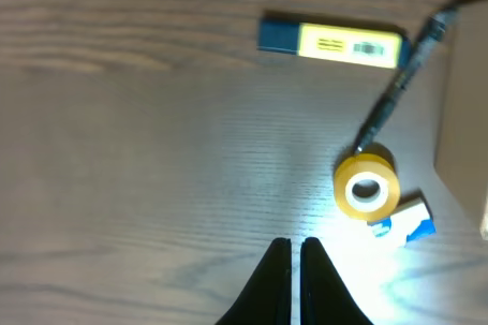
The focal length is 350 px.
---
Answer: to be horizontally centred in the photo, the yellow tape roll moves left.
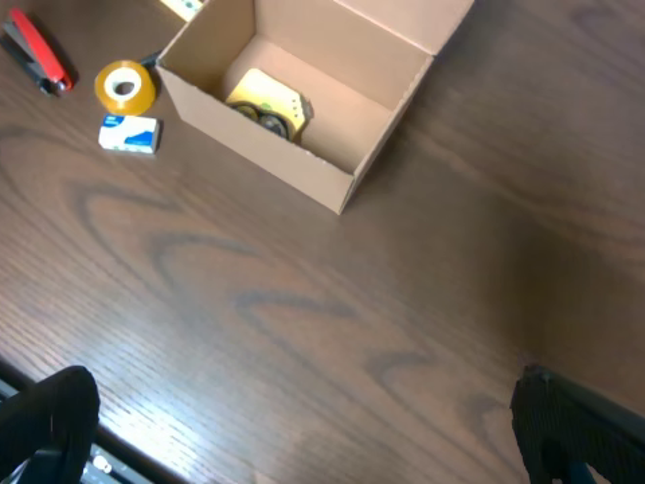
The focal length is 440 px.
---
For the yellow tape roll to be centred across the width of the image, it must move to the right.
